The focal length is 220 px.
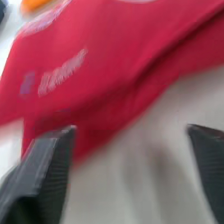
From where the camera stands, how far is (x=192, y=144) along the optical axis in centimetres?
10.3

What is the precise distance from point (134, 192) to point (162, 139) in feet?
0.115

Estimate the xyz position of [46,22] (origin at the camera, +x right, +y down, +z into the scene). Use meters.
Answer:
(-0.057, -0.078, 0.192)

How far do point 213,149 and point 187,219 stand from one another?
0.140ft

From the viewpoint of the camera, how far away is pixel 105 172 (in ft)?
0.432

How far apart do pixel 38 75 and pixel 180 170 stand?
112 mm

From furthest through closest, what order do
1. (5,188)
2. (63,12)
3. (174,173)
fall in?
(63,12) > (174,173) > (5,188)

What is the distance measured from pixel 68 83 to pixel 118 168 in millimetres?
62

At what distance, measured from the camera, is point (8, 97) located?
0.485 feet

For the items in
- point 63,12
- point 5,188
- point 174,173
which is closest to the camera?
point 5,188

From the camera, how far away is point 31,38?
0.182m

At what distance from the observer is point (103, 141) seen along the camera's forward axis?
0.143 meters

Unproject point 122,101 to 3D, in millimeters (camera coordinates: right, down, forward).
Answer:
(6, -7, 138)

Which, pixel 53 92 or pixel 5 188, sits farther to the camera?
pixel 53 92

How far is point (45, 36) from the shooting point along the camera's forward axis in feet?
0.590

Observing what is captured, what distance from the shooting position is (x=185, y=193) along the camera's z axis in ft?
0.356

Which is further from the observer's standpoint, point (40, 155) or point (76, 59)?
point (76, 59)

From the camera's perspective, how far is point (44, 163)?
6.3 centimetres

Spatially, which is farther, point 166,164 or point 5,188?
point 166,164

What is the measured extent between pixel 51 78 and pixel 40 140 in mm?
83

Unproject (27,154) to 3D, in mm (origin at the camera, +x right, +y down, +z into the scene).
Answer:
(-27, 13, 68)

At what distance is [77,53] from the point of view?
0.495 ft

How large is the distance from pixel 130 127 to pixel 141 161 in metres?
0.025
